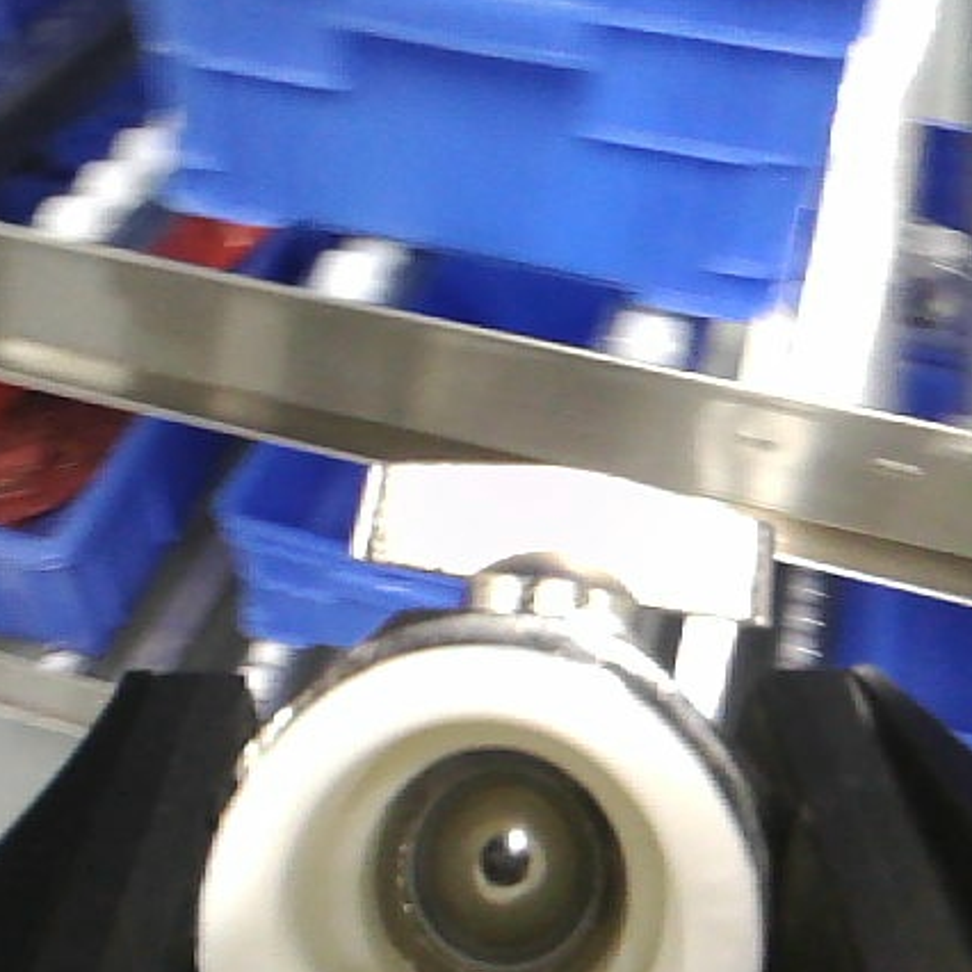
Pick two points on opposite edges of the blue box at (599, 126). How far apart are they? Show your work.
Physical size ~ 29.3 cm
Endpoints: (185, 126), (829, 126)
Size in pixels = 829 - 185 = 644 px
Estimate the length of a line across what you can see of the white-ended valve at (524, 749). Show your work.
Physical size ~ 4.0 cm
Endpoints: (248, 748), (727, 751)
Size in pixels = sqrt((727 - 248)**2 + (751 - 748)**2) = 479 px
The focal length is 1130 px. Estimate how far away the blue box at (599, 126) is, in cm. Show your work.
Distance = focal length * physical size / size in pixels = 1130 * 29.3 / 644 = 51.4 cm
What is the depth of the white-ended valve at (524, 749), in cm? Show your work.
Distance = focal length * physical size / size in pixels = 1130 * 4.0 / 479 = 9.4 cm
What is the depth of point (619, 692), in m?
0.096
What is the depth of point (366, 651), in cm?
10.1
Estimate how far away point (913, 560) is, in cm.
48.5
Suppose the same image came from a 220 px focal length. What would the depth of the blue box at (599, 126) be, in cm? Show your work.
Distance = focal length * physical size / size in pixels = 220 * 29.3 / 644 = 10.0 cm
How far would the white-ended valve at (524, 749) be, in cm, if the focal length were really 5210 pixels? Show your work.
Distance = focal length * physical size / size in pixels = 5210 * 4.0 / 479 = 43.5 cm
